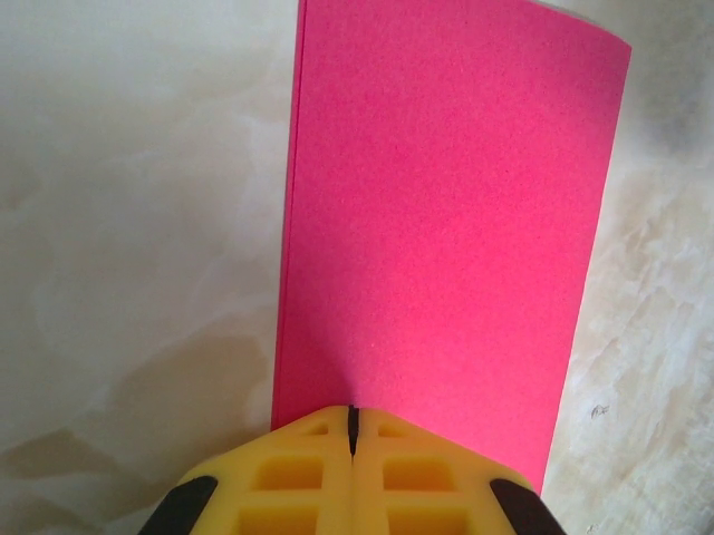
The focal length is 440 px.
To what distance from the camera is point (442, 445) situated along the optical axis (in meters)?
0.074

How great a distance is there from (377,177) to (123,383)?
0.182 ft

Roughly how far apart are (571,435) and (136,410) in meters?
0.153

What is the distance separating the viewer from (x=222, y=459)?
0.069 m

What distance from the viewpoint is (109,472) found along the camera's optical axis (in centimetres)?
6.9

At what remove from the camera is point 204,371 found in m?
0.074

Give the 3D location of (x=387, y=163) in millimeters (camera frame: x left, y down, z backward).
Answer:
(-7, -21, -83)

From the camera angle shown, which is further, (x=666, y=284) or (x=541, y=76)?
(x=666, y=284)

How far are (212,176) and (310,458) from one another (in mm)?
48

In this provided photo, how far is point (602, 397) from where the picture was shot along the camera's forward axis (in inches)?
6.63

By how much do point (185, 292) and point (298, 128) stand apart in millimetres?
32

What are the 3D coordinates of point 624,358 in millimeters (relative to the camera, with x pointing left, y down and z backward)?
(-107, 34, -170)

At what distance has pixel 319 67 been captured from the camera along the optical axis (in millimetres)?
71

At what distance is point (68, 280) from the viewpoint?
59 mm

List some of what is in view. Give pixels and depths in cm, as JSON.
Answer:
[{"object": "table", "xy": [134, 223], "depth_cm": 6.2}]

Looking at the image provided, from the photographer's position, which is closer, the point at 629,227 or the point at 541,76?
the point at 541,76

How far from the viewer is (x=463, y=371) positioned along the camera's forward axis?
113 mm

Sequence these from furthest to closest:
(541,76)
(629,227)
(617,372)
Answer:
(617,372) → (629,227) → (541,76)
